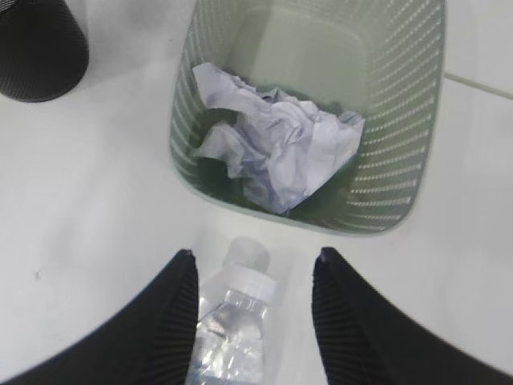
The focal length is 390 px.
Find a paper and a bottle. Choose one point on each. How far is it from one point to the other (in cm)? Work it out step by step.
Paper: at (285, 146), depth ≈ 25.2 cm
Bottle: at (228, 357), depth ≈ 23.6 cm
Difference across the image ≈ 13.2 cm
Depth difference = 25.2 − 23.6 = 1.6 cm
Distance = √(difference across the image² + depth difference²) = √(13.2² + 1.6²) = 13.3 cm
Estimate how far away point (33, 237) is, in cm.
28.2
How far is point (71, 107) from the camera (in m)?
0.303
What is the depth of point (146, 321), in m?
0.079
